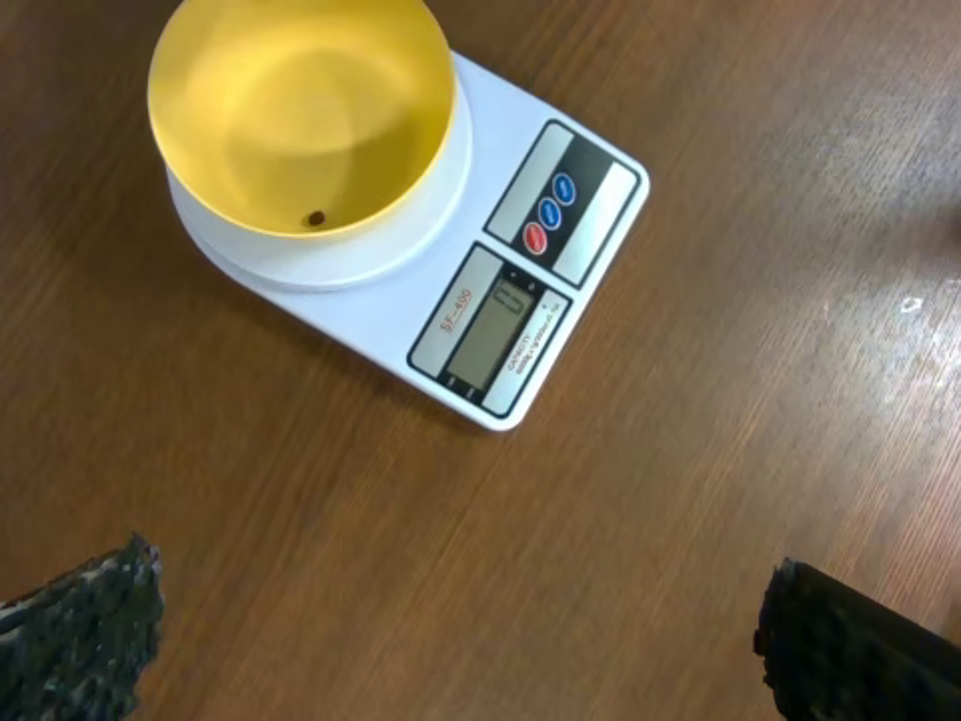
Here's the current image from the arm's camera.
What lateral offset separates the scale @ [519, 301] from the gripper's fingertips? In m, please. -> About 0.023 m right, I think.
Could you estimate how far the scale @ [519, 301] is from the camera? In m, please. -> Estimated at 0.313 m.
